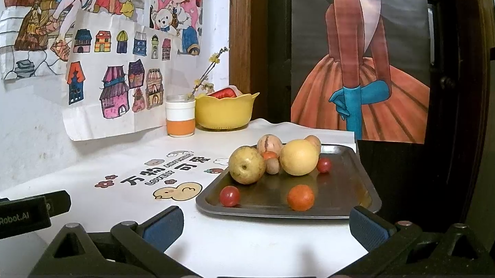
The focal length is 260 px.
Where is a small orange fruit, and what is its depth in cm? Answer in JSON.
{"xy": [300, 198], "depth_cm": 26.6}
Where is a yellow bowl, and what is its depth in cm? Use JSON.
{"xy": [228, 113], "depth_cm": 70.2}
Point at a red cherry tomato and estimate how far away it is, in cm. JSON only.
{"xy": [230, 195], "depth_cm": 28.6}
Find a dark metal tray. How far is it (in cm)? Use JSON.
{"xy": [342, 189], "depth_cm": 33.2}
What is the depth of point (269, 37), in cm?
101.9
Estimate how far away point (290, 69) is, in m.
1.033
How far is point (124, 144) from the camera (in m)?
0.524
